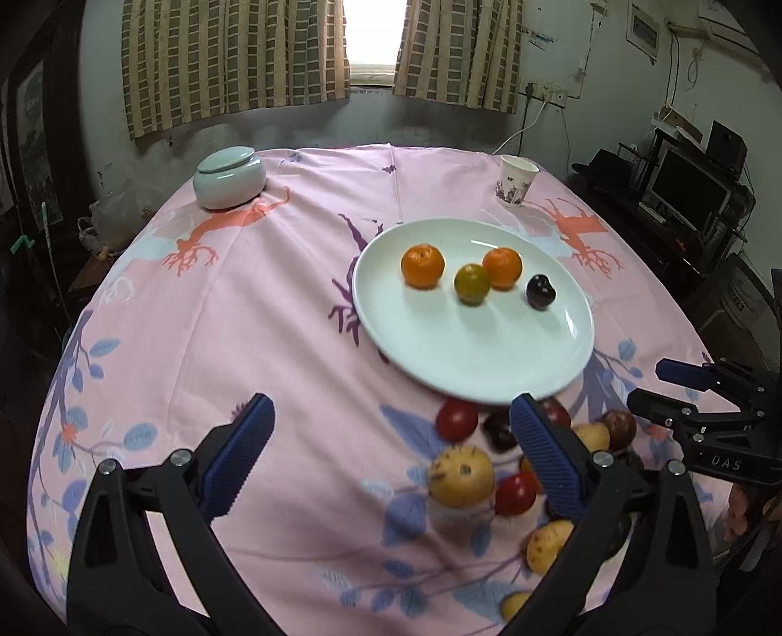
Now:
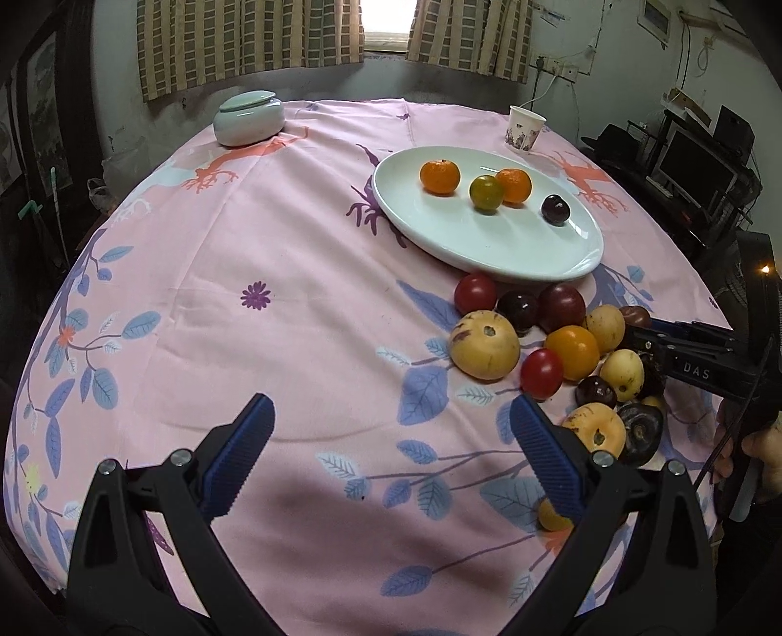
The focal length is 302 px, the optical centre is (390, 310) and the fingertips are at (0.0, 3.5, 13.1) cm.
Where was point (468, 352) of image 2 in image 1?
[444, 491]
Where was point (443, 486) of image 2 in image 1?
[420, 594]
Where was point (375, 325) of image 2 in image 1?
[358, 456]
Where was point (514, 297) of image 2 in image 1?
[495, 421]
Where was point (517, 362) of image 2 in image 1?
[492, 491]
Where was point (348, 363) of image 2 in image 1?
[336, 494]
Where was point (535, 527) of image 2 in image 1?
[500, 617]
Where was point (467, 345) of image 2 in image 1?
[444, 485]
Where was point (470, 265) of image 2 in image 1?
[452, 392]
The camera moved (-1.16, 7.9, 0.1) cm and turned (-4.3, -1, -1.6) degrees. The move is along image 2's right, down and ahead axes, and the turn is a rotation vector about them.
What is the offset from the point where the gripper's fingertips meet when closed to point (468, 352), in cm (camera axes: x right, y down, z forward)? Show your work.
Match in image 1: (444, 491)
Lens distortion: too large to triangulate
Depth: about 17.1 cm
Right of the camera: about 4.6 cm
Down from the camera: about 2.4 cm
From the fingertips = (right, down, depth) - fingertips = (4.6, 2.4, 17.1) - (0.0, 3.5, 13.1) = (4.6, -1.1, 4.0) cm
If I closed now, would that point be between the fingertips? no
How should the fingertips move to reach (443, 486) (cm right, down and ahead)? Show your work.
Match in image 1: (420, 594)
Lens distortion: too large to triangulate
Depth: about 14.0 cm
Right of the camera: about 2.8 cm
Down from the camera: about 9.4 cm
From the fingertips = (right, down, depth) - fingertips = (2.8, 9.4, 14.0) - (0.0, 3.5, 13.1) = (2.8, 5.9, 0.9) cm
If I closed now, would that point be between the fingertips? no
